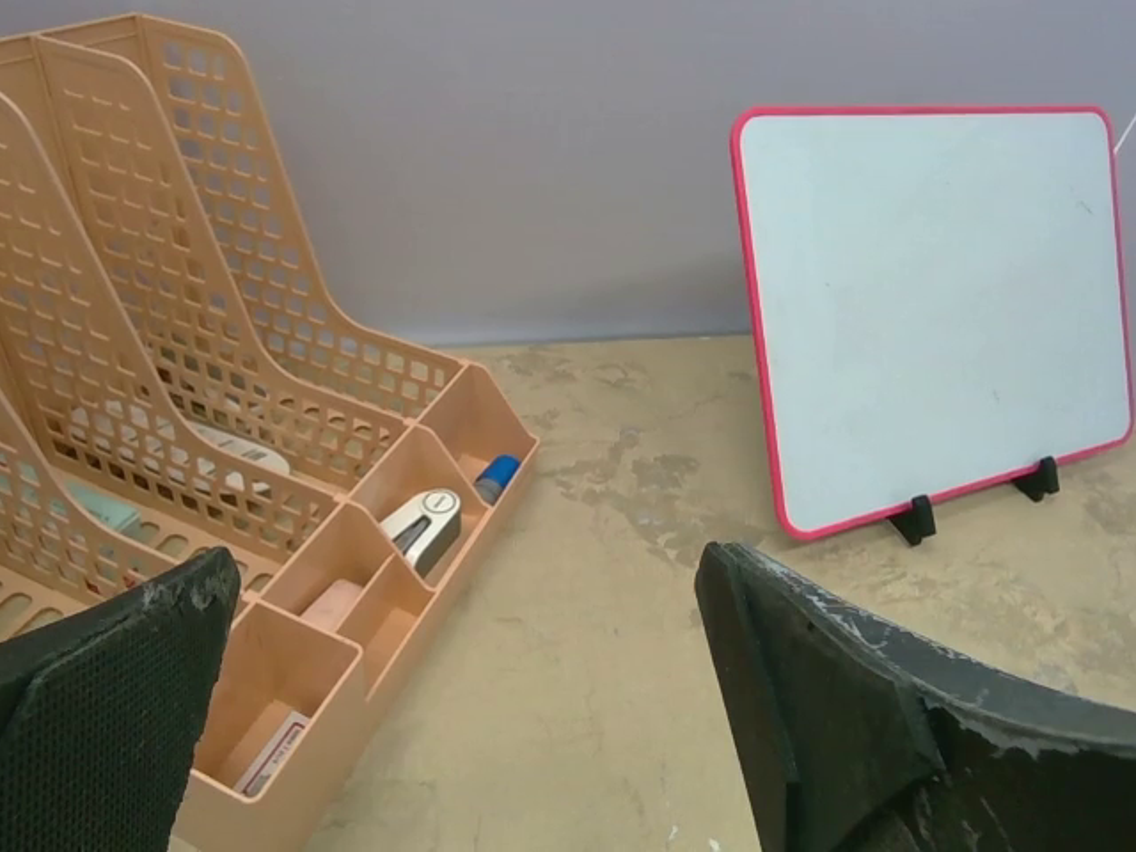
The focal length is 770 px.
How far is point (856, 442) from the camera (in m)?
0.550
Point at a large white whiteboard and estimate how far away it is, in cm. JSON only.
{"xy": [932, 217], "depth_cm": 57.8}
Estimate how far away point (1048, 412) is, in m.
0.637
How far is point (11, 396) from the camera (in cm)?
49.4
